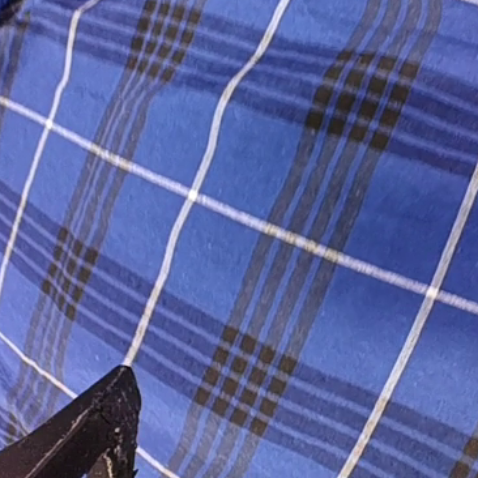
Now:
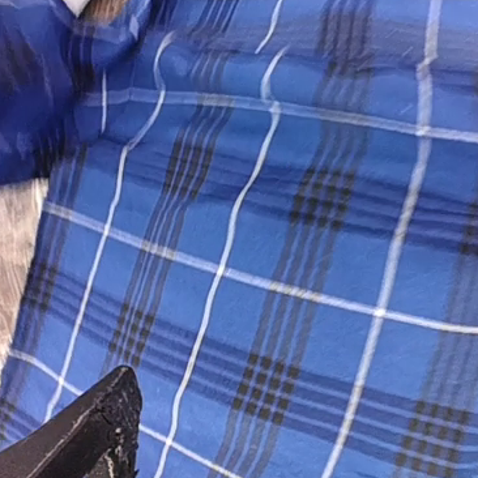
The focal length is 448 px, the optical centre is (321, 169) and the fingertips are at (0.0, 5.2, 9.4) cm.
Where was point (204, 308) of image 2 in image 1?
[166, 249]
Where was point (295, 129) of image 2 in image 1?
out of view
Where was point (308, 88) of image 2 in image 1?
out of view
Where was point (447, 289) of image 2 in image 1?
out of view
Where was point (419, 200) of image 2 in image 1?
out of view
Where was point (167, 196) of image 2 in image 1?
[132, 76]
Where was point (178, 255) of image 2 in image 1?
[135, 165]
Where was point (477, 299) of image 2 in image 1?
out of view
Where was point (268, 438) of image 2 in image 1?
[242, 449]
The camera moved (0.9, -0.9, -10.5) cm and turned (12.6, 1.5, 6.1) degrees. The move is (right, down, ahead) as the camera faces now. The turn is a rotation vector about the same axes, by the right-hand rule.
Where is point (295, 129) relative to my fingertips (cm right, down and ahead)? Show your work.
In image 1: out of view, so can't triangulate
Estimated depth ~ 30.0 cm
Right of the camera = (x - centre x) * depth / focal length = (295 - 321) * 30.0 / 448 = -1.7 cm
Down from the camera = (y - centre y) * depth / focal length = (129 - 169) * 30.0 / 448 = -2.7 cm
From the fingertips = (right, down, depth) - fingertips = (-1.7, -2.7, 30.0) - (0.0, 5.2, 9.4) = (-1.7, -7.9, 20.6) cm
If I closed now, would that point be between the fingertips? no
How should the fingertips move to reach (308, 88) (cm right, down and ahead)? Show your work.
In image 1: out of view, so can't triangulate
Estimated depth ~ 30.2 cm
Right of the camera = (x - centre x) * depth / focal length = (308 - 321) * 30.2 / 448 = -0.9 cm
Down from the camera = (y - centre y) * depth / focal length = (88 - 169) * 30.2 / 448 = -5.5 cm
From the fingertips = (right, down, depth) - fingertips = (-0.9, -5.5, 30.2) - (0.0, 5.2, 9.4) = (-0.9, -10.7, 20.8) cm
If I closed now, would that point be between the fingertips? no
